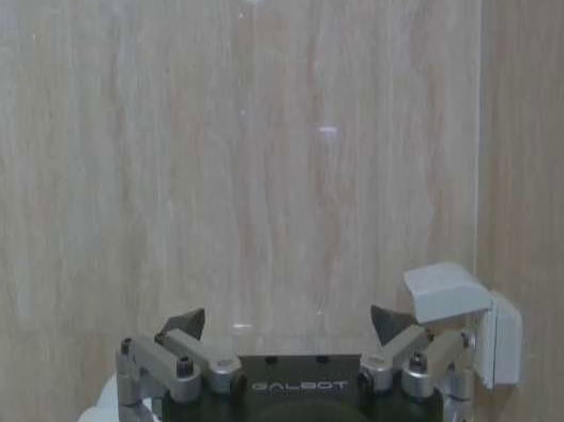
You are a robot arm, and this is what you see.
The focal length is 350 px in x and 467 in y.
The white wall-mounted box at (448, 295) appears at a camera distance of 414 mm.
Between pixel (521, 244) and pixel (277, 245), the one that lies farther from the camera is pixel (277, 245).
From the viewpoint of this photo, pixel (489, 315) is 411 mm away.
The estimated depth of pixel (554, 40) from the camera is 364 mm.
Along the camera's viewing axis, pixel (322, 188) is 516 mm out.
From pixel (322, 188) to pixel (277, 245) it is 92 mm.
The z-distance from the camera to pixel (249, 299) is 535 mm.
